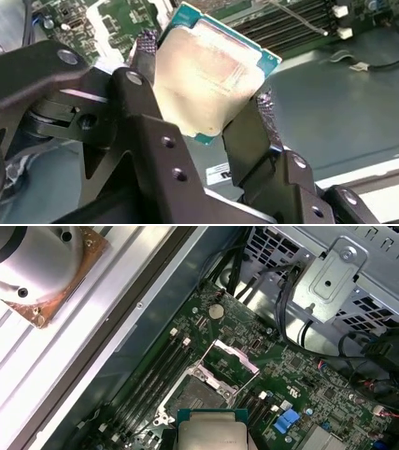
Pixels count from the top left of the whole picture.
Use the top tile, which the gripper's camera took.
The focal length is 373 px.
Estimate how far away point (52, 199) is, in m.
0.311
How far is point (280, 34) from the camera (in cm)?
30.9
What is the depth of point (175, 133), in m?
0.091
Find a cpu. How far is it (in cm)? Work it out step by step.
Pixel: (210, 74)
Edges: (156, 51), (244, 103)
Size in the image = √((244 − 156)² + (103 − 51)²) = 102 px
True size ≈ 4.2 cm
Distance from the camera = focal length × true size ÷ size in the image = 373 × 4.2 ÷ 102 = 15.4 cm
